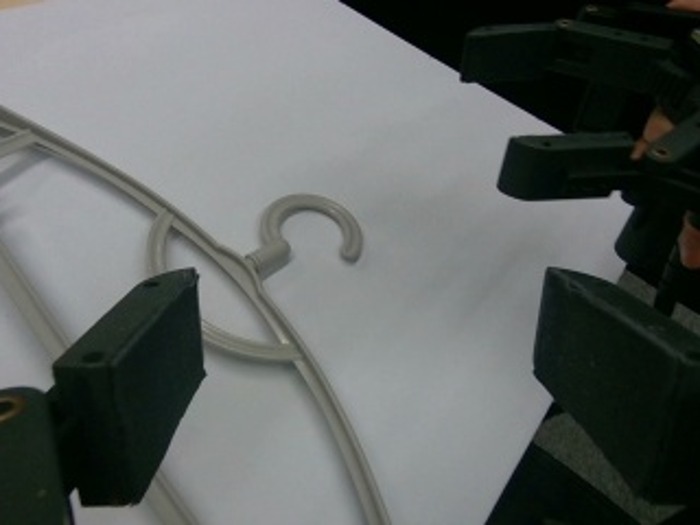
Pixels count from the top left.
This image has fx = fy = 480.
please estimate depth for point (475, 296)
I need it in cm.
30.7 cm
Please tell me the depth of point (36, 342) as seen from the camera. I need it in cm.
22.3 cm
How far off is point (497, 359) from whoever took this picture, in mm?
282 mm
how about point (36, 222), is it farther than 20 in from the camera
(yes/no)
No
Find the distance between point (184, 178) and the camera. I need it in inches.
12.3 in
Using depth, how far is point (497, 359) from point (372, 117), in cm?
22.5 cm
